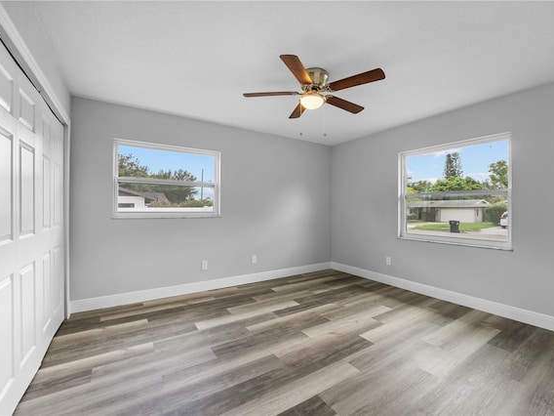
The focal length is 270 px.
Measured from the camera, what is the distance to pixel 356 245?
4.67m

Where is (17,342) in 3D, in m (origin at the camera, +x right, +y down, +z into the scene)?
(-1.53, 0.79, 1.63)

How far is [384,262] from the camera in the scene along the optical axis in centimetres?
418

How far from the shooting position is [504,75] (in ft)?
7.98

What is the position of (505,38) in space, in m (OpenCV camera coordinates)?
(1.70, -1.25, 1.92)

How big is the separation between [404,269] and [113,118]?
437 cm

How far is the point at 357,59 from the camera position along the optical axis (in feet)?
7.31

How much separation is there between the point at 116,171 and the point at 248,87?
6.30 ft

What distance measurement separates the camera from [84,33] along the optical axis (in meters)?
2.01

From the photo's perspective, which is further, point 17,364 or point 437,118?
point 437,118

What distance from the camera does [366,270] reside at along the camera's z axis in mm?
4474

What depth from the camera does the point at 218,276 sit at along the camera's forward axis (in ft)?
13.0

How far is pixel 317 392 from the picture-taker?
1.75m

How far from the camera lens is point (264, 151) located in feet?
14.5

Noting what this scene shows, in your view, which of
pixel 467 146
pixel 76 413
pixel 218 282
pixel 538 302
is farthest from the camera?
pixel 218 282

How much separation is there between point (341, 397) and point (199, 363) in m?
1.09

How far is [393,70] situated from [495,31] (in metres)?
0.74

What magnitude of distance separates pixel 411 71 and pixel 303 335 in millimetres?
2651

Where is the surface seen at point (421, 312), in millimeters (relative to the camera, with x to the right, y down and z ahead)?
(1680, 1203, 3030)

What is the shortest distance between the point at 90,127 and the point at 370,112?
133 inches

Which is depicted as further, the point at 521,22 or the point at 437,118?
the point at 437,118

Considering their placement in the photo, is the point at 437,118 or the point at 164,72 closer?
the point at 164,72

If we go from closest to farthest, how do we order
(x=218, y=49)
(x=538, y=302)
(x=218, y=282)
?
(x=218, y=49)
(x=538, y=302)
(x=218, y=282)
